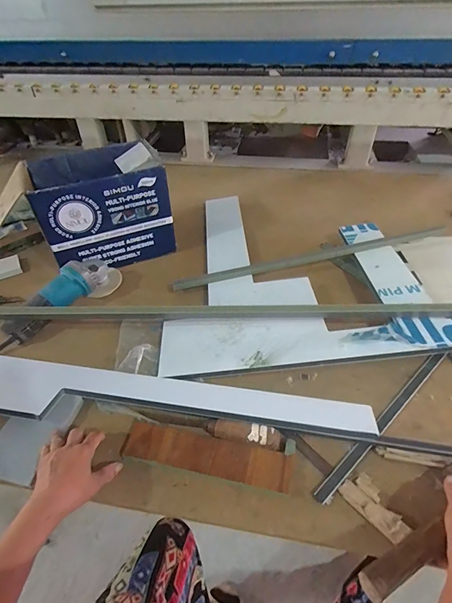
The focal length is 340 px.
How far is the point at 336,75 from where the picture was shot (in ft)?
3.781

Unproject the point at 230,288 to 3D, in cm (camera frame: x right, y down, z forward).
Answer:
(1.1, -3.0, 80.3)

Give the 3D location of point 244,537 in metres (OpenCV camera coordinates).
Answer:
(0.050, 0.651, 0.930)

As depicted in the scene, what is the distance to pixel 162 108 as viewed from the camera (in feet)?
3.411

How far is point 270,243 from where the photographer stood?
98.6 centimetres

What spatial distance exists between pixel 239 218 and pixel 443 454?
0.778 m

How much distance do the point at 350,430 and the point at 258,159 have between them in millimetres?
1250

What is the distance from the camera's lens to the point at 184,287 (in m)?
0.811

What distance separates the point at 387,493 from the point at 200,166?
48.77 inches

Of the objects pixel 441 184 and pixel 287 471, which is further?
pixel 441 184

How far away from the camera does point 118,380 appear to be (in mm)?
654

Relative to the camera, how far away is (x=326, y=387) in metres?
0.631

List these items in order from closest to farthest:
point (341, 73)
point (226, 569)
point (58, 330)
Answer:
point (58, 330), point (226, 569), point (341, 73)

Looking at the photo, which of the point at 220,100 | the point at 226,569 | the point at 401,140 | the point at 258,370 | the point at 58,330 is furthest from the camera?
the point at 401,140

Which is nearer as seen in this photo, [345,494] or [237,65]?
[345,494]

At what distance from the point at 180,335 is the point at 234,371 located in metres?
0.140

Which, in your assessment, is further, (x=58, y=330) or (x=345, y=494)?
(x=58, y=330)

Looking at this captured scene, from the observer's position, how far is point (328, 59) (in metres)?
1.117

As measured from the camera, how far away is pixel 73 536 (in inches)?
36.92

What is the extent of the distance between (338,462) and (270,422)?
0.395ft

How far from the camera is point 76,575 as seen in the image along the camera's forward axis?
897 millimetres

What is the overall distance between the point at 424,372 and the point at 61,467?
639 mm

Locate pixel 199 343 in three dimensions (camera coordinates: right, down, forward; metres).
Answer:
(-0.053, 0.085, 0.682)
